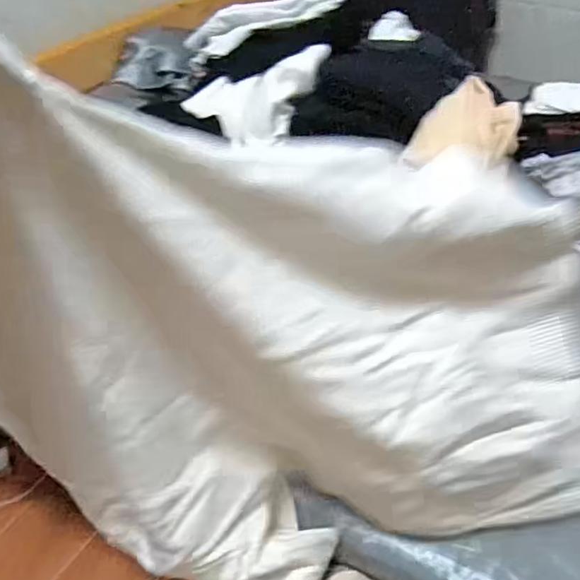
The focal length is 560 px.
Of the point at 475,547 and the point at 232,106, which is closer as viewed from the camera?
the point at 475,547

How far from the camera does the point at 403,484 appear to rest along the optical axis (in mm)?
490

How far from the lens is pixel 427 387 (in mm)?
461

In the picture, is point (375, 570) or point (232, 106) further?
point (232, 106)

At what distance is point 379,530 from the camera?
56.9 cm

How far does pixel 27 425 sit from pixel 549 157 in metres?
0.88

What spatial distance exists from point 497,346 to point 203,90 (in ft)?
2.57

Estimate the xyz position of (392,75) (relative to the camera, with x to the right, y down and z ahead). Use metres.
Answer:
(0.199, -0.416, 1.045)

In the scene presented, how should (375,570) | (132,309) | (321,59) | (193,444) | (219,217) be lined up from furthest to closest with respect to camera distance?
(321,59), (375,570), (193,444), (132,309), (219,217)

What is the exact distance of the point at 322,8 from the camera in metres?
1.07

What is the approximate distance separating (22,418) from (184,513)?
6.33 inches

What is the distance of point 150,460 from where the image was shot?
46.8cm

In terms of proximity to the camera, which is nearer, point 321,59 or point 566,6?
point 321,59

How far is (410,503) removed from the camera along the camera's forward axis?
50.3cm

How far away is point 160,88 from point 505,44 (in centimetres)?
118.8

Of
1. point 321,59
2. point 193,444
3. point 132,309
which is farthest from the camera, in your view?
point 321,59

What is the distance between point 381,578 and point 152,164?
1.453ft

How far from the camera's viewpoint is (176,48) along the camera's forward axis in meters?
1.20

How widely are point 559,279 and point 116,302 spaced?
36.7cm

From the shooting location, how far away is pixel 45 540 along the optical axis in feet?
3.97

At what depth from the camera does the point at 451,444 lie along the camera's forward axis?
47.6 cm

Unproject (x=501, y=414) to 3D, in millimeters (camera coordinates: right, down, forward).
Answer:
(184, 107, 484)

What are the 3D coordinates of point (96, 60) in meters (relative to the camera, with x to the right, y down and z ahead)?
(-0.399, -0.481, 1.186)
